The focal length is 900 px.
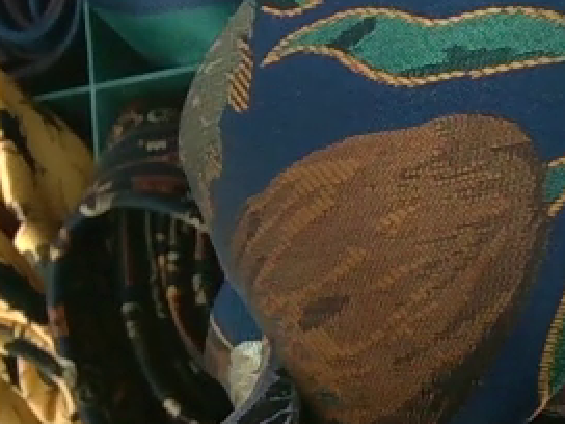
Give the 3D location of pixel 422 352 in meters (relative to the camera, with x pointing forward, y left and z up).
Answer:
(0.088, -0.014, -0.014)

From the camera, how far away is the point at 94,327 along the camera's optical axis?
227 millimetres

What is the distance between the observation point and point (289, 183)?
0.327 ft

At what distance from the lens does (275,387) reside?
4.03 inches

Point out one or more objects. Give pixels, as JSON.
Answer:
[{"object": "rolled tie", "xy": [468, 136]}]

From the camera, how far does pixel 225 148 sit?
0.107 metres

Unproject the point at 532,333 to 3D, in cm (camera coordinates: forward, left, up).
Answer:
(8.5, -2.5, -1.2)

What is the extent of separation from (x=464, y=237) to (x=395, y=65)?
21 millimetres

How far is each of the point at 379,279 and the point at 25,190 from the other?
15.6 centimetres

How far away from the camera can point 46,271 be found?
0.710 feet

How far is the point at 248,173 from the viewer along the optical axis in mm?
104

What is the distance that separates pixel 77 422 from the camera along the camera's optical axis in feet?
0.811

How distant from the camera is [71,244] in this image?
0.705ft

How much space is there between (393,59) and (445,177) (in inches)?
0.61
